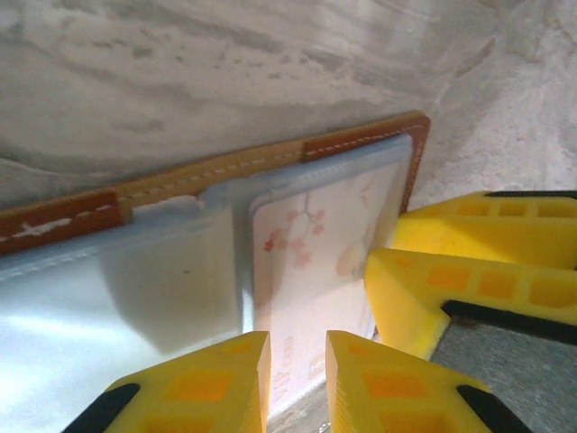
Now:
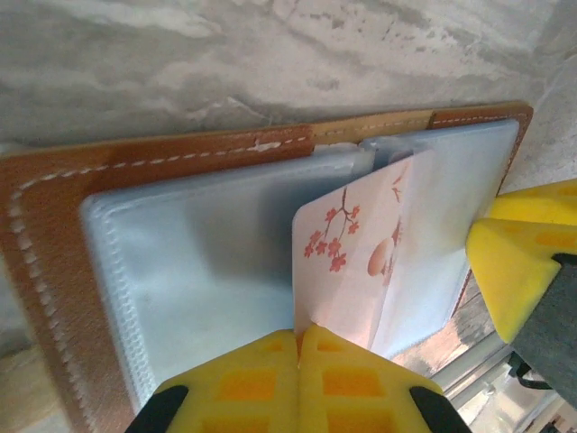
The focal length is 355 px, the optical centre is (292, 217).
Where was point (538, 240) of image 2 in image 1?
[431, 278]
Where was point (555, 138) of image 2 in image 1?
[460, 155]
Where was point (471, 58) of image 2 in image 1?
[344, 82]
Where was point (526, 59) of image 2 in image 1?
[413, 79]
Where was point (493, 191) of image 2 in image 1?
[393, 218]
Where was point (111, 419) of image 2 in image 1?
out of view
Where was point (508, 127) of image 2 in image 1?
[399, 153]
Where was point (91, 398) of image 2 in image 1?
out of view
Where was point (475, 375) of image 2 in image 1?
hidden
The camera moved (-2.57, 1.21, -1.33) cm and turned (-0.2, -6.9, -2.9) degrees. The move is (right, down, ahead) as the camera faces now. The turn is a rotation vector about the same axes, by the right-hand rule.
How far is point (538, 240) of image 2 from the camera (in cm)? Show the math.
Same point in image 1: (431, 278)
Lens distortion: small
Without the rotation = (431, 278) rotated by (0.2, 6.9, 2.9) degrees = (479, 289)
Parallax in x = 479 − 538 = -59 px
Pixels from centre = 479 − 292 = 187 px
Depth = (focal length × move right − pixels from centre × move ahead) ÷ parallax = (355 × (-2.57) − 187 × (-1.33)) ÷ (-59) = (-912.35 − (-248.71)) ÷ (-59) = -663.64 ÷ (-59) = 11.2 cm
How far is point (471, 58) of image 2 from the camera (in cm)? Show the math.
Same point in image 1: (344, 82)
Lens distortion: small
Without the rotation = (344, 82) rotated by (0.2, 6.9, 2.9) degrees = (396, 81)
Parallax in x = 396 − 471 = -75 px
Pixels from centre = 396 − 292 = 104 px
Depth = (focal length × move right − pixels from centre × move ahead) ÷ parallax = (355 × (-2.57) − 104 × (-1.33)) ÷ (-75) = (-912.35 − (-138.32)) ÷ (-75) = -774.03 ÷ (-75) = 10.3 cm
